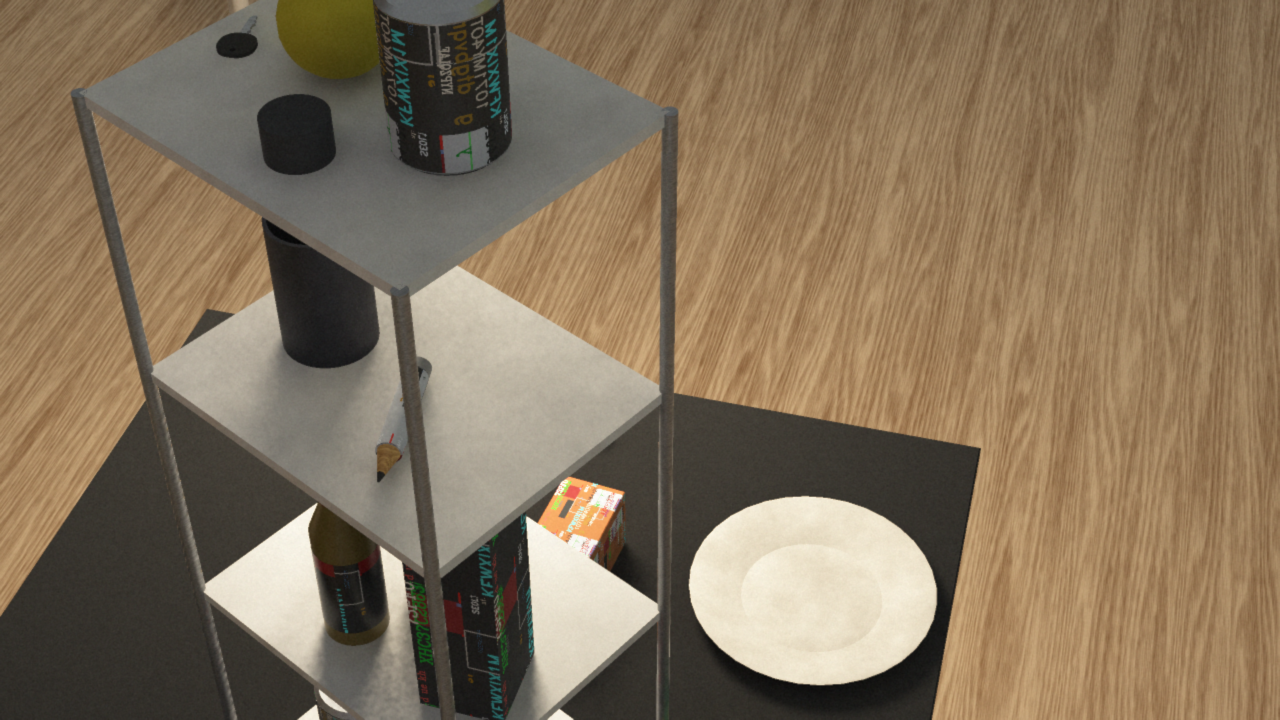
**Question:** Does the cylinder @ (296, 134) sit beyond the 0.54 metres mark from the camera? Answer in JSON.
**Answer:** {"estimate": true}

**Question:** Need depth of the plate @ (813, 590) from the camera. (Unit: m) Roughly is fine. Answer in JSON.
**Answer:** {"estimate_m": 1.8}

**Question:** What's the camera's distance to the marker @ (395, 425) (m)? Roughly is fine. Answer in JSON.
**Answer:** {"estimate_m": 1.2}

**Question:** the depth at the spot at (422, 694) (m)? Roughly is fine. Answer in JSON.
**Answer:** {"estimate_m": 1.4}

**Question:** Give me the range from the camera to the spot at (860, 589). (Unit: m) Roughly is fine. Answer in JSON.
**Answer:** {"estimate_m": 1.8}

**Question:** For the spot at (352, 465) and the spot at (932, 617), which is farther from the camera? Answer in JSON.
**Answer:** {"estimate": "spot at (932, 617)"}

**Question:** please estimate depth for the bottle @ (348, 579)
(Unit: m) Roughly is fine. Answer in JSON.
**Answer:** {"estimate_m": 1.4}

